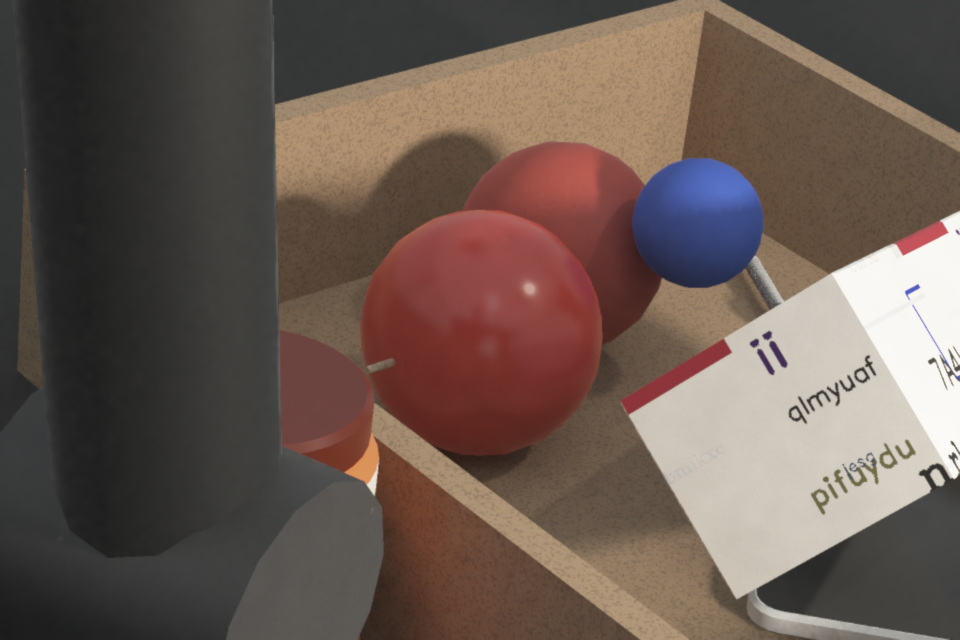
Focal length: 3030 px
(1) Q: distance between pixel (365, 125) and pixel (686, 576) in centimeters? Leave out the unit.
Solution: 20.7
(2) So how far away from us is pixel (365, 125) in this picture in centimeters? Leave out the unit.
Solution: 103.8
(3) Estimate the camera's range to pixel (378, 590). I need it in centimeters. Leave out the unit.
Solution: 86.7
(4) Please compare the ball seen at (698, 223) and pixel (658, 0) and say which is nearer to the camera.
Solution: ball seen at (698, 223)
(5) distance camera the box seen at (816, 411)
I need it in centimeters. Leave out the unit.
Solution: 83.5
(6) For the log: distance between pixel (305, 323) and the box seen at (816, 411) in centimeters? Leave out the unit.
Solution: 25.7
